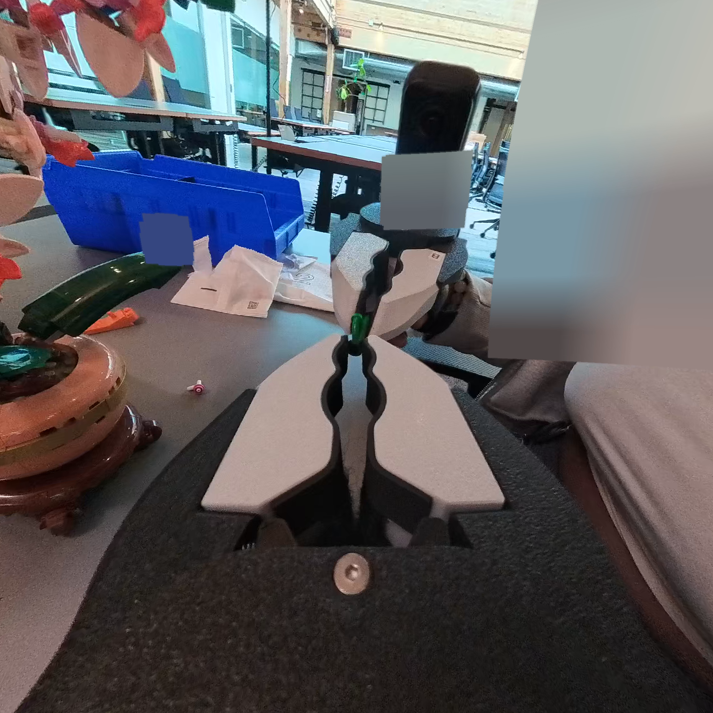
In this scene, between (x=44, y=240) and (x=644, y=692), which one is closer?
(x=644, y=692)

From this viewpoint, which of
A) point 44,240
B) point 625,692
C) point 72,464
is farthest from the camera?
point 44,240

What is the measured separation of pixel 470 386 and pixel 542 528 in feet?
1.513

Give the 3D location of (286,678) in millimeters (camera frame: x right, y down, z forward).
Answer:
(-9, 42, 39)

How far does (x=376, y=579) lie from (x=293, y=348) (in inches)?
10.96

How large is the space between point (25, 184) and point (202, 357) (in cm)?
19.5

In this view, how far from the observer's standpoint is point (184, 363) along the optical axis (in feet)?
0.892

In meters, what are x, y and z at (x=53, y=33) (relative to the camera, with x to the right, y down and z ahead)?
(-0.088, -0.093, 0.089)

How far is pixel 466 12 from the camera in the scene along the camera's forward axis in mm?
4702

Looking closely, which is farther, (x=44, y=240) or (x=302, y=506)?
(x=44, y=240)

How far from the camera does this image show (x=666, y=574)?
0.177 m

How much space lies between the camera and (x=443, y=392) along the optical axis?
9.3 cm

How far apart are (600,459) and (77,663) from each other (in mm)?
296

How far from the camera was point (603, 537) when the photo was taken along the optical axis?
216 mm

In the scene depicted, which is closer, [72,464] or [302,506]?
[302,506]

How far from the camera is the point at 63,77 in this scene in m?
3.945

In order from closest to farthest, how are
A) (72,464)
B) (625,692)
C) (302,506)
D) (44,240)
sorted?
1. (625,692)
2. (302,506)
3. (72,464)
4. (44,240)

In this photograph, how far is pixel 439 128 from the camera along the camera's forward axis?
194mm

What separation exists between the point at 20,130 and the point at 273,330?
24.1 cm

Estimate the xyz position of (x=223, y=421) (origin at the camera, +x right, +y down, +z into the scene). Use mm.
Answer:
(-37, 18, 84)

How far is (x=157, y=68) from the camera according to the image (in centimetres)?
350.8

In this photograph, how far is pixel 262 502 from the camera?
6.4cm

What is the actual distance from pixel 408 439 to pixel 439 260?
0.147 metres
